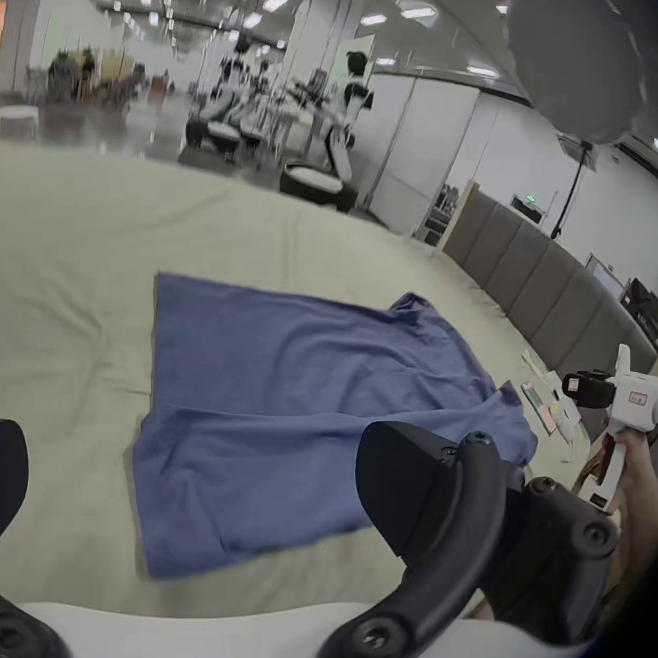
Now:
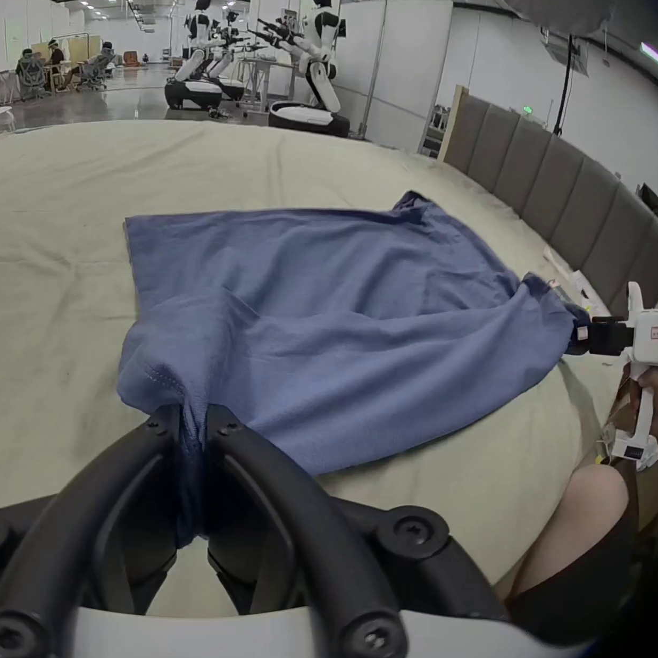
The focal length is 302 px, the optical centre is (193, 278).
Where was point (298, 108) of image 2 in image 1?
[311, 171]
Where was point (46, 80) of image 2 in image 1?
[73, 87]
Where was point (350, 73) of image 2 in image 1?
[367, 143]
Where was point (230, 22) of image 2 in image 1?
[262, 71]
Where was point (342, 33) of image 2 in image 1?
[368, 105]
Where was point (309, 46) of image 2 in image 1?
[334, 113]
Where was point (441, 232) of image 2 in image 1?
[431, 335]
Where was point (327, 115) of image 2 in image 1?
[338, 183]
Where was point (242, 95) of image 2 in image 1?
[259, 145]
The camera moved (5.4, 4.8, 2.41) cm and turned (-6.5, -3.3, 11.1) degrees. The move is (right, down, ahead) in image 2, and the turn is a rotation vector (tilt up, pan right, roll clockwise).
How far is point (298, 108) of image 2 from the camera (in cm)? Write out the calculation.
Match in image 1: (311, 171)
Lens distortion: too large to triangulate
Depth by eye: about 225.7 cm
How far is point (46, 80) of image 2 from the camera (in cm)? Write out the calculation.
Match in image 1: (73, 87)
Lens distortion: too large to triangulate
Depth by eye: about 514.7 cm
